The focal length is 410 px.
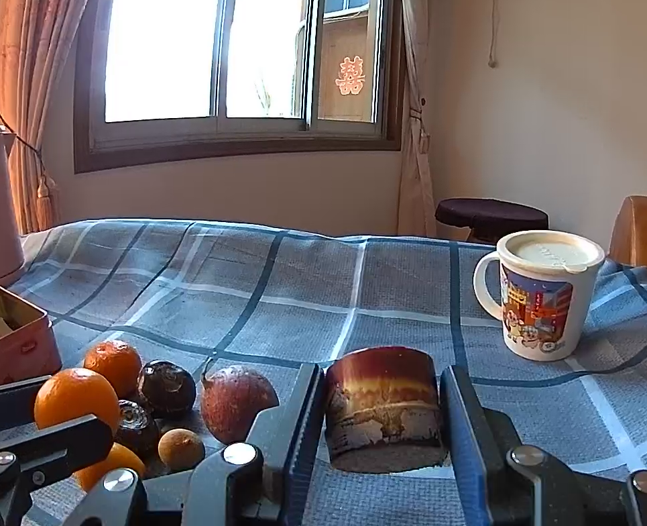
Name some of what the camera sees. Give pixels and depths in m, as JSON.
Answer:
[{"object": "short brown can", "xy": [383, 416], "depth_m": 0.098}]

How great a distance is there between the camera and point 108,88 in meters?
1.213

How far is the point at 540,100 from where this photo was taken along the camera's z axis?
6.610ft

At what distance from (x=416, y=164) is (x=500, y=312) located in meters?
2.118

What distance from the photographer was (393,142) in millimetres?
2333

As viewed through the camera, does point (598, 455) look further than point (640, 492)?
Yes

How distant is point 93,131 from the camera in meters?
1.173

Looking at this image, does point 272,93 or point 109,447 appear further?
point 272,93

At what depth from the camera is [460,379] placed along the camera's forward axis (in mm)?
103

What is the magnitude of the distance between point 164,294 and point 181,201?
3.677ft

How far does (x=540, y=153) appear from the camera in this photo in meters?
2.096

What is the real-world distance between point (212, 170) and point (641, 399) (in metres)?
1.540

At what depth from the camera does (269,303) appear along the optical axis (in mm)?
423

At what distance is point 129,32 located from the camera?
1.198m

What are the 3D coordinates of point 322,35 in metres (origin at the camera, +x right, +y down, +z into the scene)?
(-0.034, -1.127, 1.827)

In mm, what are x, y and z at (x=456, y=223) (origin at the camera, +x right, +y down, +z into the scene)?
(658, -200, 1963)

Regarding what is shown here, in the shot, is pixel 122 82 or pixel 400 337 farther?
pixel 122 82

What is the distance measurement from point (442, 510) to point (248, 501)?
15.7 centimetres
